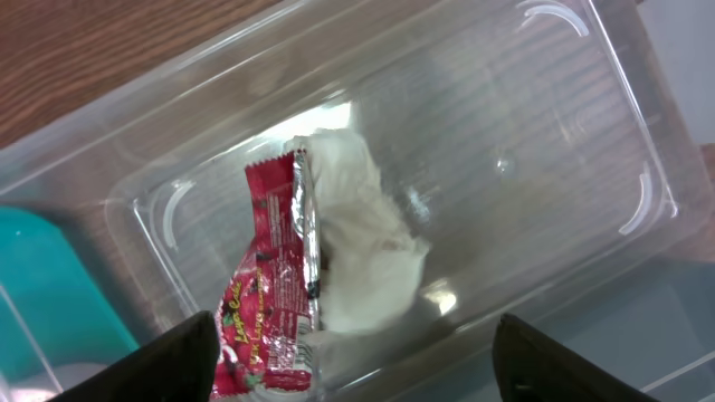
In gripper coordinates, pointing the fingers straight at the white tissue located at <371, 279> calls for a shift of 0.8 cm right and 3.8 cm down.
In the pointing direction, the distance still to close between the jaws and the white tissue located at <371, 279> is 7.3 cm.
